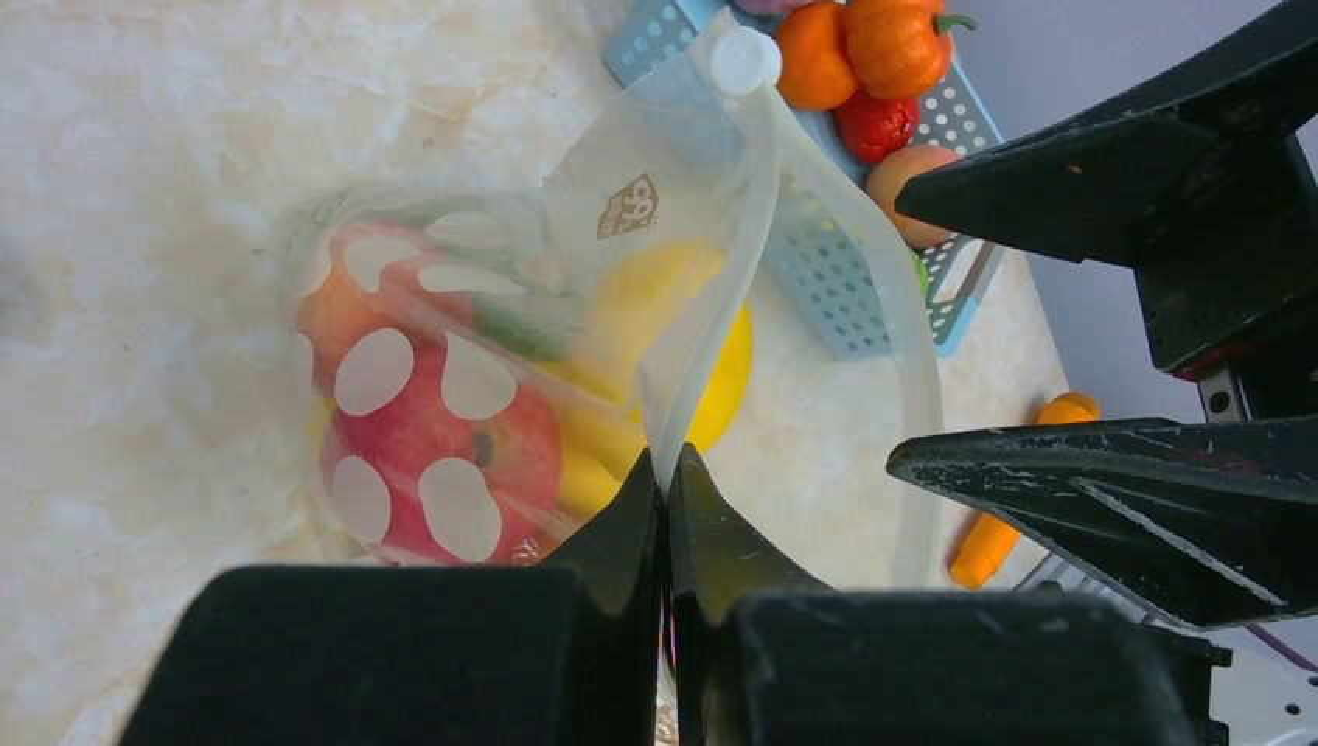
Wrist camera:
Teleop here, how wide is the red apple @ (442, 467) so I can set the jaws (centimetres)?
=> 7.5 cm
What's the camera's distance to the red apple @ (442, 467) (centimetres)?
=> 20.4 cm
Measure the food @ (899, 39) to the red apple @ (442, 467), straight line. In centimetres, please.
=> 39.4 cm
